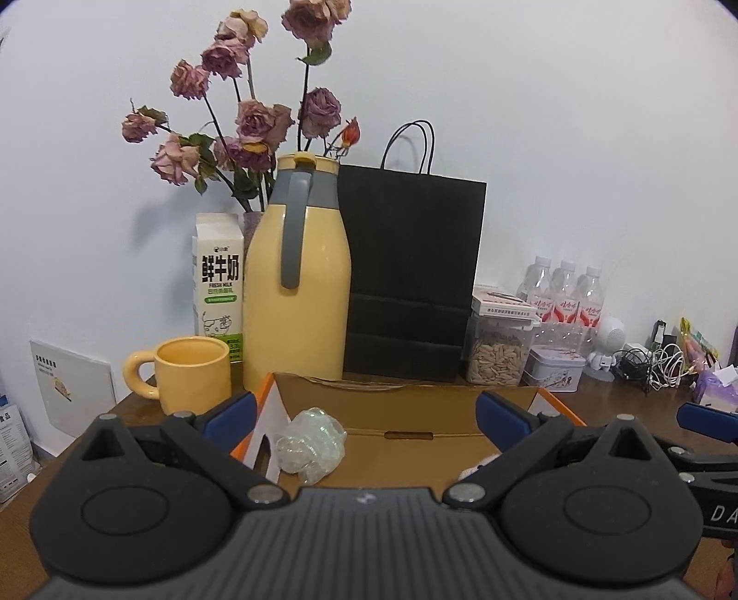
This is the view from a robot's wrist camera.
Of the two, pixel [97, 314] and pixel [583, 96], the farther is pixel [97, 314].
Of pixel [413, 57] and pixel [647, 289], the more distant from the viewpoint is pixel [647, 289].
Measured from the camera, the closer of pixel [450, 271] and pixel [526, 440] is pixel [526, 440].
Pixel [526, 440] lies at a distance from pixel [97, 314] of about 944 millimeters.
